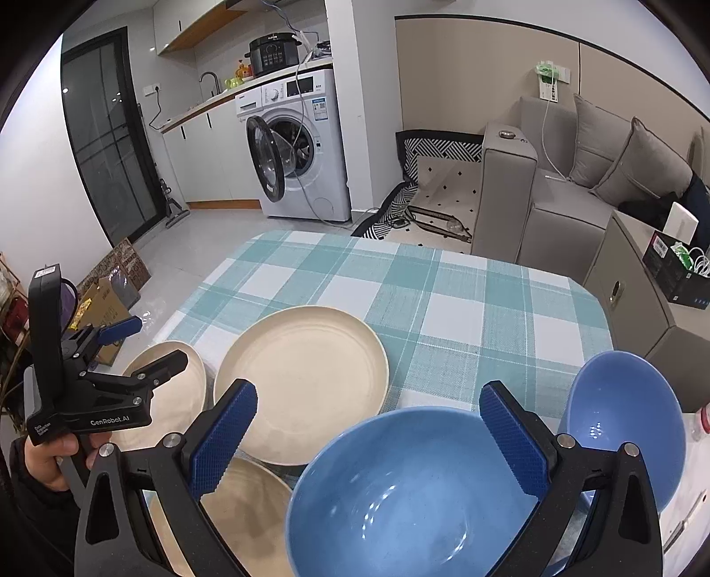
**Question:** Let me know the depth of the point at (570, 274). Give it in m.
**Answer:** 0.832 metres

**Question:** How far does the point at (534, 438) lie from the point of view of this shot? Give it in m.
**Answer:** 0.066 metres

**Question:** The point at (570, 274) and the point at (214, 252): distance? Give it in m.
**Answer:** 1.833 metres

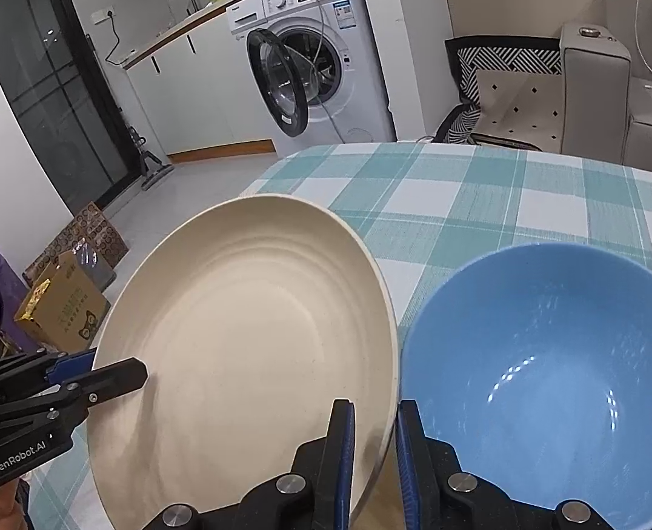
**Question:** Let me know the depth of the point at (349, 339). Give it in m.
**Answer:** 0.159 metres

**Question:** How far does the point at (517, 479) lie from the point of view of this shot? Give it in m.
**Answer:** 0.169 metres

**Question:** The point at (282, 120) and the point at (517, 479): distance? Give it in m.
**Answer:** 1.540 metres

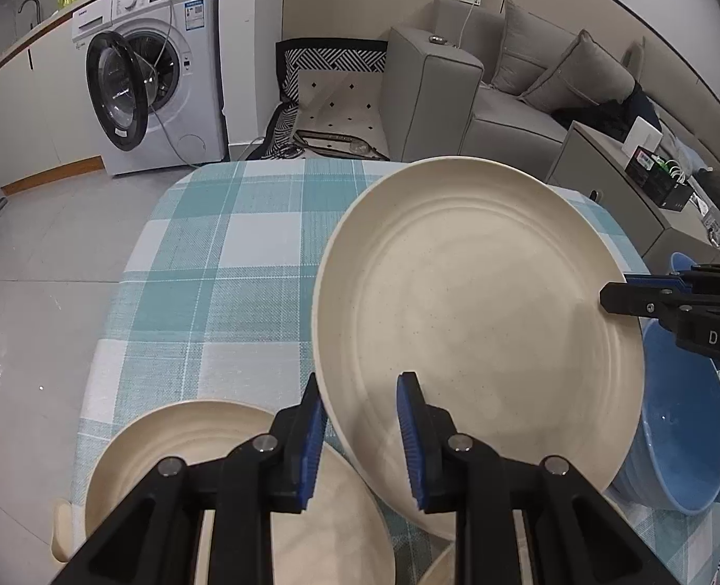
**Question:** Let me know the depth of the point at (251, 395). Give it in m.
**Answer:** 0.210 metres

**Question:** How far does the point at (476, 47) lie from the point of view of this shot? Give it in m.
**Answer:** 1.097 metres

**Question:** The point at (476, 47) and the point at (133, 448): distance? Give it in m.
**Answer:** 1.705 metres

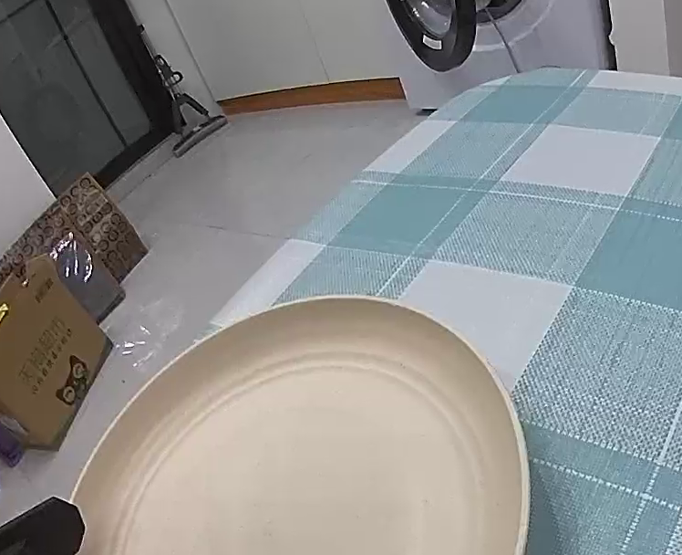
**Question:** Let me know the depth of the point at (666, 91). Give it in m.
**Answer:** 0.351 metres

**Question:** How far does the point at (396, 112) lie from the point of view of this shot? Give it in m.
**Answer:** 1.733 metres

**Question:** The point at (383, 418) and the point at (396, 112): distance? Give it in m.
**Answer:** 1.642 metres

